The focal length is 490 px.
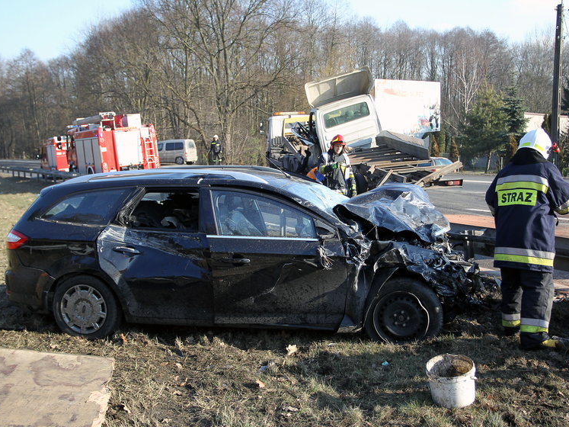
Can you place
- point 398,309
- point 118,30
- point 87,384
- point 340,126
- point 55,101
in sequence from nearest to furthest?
point 87,384 → point 398,309 → point 340,126 → point 118,30 → point 55,101

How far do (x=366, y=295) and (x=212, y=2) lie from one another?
2318 centimetres

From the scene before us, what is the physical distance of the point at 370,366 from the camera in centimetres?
376

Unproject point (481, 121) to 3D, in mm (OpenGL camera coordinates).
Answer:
(14610, 6824, -36475)

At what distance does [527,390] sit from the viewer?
10.8ft

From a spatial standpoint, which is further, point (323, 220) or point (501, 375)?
point (323, 220)

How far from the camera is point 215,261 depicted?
4147 mm

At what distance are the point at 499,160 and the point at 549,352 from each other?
30.4 m

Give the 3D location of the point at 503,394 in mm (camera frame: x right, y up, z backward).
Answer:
(1445, -1196, -3243)

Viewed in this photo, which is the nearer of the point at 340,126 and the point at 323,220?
the point at 323,220

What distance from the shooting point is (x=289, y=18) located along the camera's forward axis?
24593mm

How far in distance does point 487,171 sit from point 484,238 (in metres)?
30.5

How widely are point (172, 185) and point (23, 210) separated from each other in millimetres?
11718

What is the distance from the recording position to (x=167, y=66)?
28777 mm

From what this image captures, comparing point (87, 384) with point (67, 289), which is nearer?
point (87, 384)

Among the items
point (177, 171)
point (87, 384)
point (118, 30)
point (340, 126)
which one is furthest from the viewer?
point (118, 30)

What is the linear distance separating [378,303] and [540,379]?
1.28 meters

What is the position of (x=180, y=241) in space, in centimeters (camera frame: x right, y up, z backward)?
(-91, -24, -427)

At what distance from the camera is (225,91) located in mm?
25559

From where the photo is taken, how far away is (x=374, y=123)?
1300 cm

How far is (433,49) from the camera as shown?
220 feet

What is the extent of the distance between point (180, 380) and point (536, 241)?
299cm

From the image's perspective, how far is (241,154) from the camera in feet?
89.1
